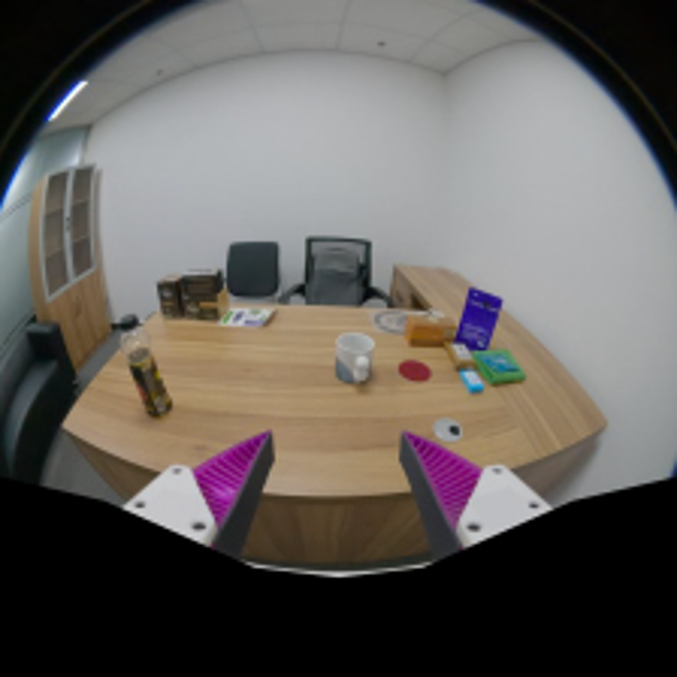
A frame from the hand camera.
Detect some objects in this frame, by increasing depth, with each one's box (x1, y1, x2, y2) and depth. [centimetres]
plastic drink bottle: [121, 314, 172, 417]; 38.6 cm
white and gray mug: [335, 332, 375, 384]; 59.1 cm
blue small box: [459, 369, 484, 393]; 61.9 cm
green package: [471, 351, 526, 384]; 66.4 cm
red round coaster: [399, 360, 432, 381]; 69.2 cm
purple pouch: [456, 287, 502, 351]; 75.2 cm
orange-brown box: [405, 314, 456, 348]; 77.6 cm
black box: [181, 269, 224, 320]; 78.9 cm
black box: [157, 275, 184, 317]; 80.4 cm
white booklet: [218, 308, 275, 326]; 89.5 cm
black office chair: [278, 236, 393, 308]; 153.7 cm
black office chair: [227, 242, 281, 302]; 174.0 cm

